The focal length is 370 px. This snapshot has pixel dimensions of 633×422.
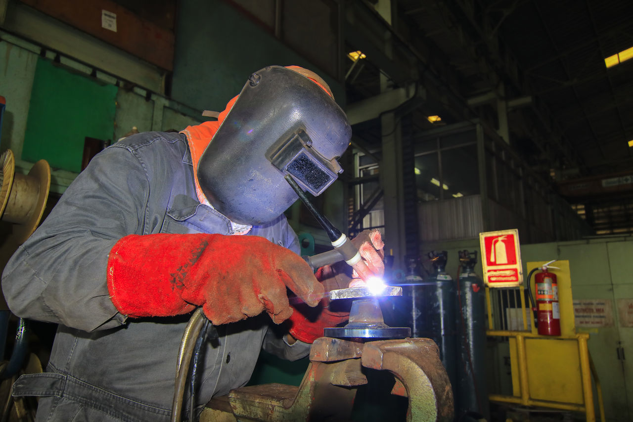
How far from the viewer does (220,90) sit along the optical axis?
372cm

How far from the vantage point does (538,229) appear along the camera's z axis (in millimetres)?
13398

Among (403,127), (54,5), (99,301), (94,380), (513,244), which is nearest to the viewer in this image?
(99,301)

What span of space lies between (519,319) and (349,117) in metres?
5.85

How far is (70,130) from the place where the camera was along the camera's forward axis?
8.54 ft

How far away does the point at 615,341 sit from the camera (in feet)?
20.6

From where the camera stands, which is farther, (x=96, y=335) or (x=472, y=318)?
(x=472, y=318)

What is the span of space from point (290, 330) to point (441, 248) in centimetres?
878

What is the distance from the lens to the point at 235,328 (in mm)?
1271

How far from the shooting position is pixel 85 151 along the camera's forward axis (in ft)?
8.59

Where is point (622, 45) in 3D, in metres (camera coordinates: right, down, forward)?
(8.98, -4.84, 10.76)

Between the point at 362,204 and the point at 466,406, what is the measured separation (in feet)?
27.4

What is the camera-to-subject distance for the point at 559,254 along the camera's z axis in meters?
7.31

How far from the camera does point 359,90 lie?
11.7m

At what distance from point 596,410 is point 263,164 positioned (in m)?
7.76

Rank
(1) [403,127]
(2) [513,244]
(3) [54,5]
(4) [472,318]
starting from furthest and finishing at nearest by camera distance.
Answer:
(1) [403,127] → (2) [513,244] → (4) [472,318] → (3) [54,5]

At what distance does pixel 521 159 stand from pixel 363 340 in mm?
13351

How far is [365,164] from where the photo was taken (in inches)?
499

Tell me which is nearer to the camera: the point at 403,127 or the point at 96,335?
the point at 96,335

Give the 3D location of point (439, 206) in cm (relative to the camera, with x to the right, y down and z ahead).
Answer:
(332, -13, 991)

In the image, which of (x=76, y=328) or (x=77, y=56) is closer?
(x=76, y=328)

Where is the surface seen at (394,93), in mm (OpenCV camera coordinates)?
(1822, -2724, 8531)

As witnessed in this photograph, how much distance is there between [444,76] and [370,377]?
9.83 m
